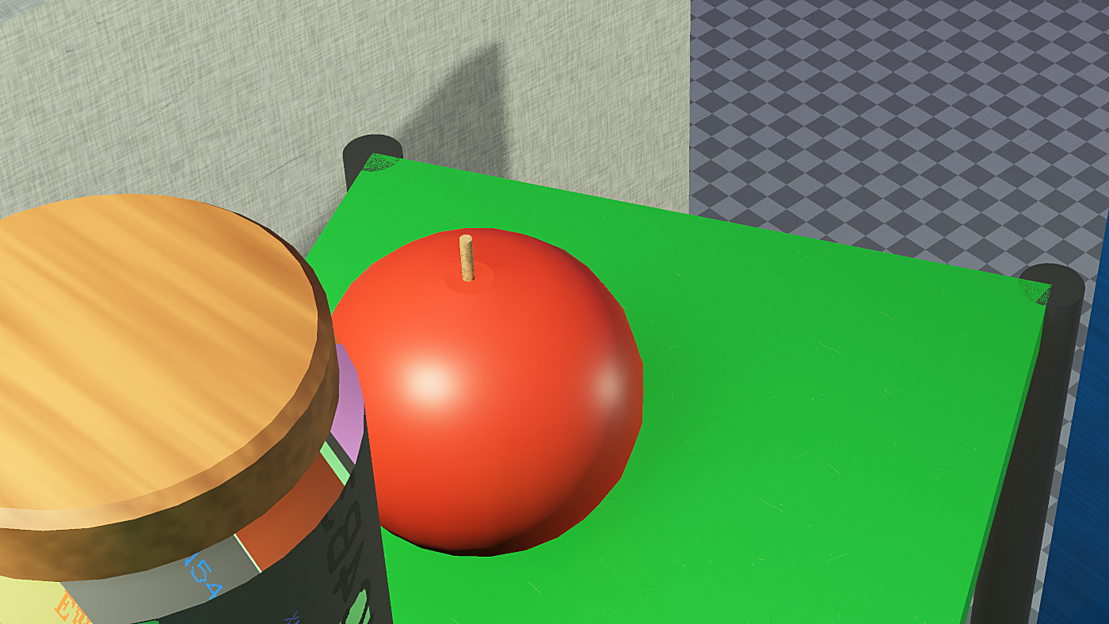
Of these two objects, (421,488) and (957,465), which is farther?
(957,465)

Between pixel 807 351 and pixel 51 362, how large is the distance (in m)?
0.226

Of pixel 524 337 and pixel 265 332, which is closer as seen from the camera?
pixel 265 332

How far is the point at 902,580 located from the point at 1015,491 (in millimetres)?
113

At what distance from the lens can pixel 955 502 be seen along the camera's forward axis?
48.0 centimetres

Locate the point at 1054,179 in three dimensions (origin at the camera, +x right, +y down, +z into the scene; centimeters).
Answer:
(64.0, -17.0, 285.8)

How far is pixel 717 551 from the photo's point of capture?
0.472 meters

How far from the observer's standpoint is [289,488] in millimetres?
330

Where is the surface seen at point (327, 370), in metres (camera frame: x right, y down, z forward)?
(-0.034, 0.009, 0.335)

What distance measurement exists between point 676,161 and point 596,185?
0.219 feet

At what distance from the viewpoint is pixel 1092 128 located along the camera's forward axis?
9.615 ft

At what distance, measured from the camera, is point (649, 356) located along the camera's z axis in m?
0.516

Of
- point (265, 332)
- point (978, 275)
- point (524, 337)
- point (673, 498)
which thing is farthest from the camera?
point (978, 275)

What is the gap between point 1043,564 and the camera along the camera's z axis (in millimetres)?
2389

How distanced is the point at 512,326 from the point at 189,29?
0.622 meters

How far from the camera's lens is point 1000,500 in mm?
573

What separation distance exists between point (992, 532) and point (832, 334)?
0.096 m

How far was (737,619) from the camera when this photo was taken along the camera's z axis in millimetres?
458

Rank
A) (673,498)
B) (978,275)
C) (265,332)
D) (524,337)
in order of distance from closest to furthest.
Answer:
(265,332) → (524,337) → (673,498) → (978,275)

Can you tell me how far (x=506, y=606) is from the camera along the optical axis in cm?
46.3

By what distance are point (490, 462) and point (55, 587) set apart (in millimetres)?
126

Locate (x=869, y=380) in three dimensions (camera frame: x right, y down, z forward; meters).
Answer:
(0.072, 0.016, 0.508)
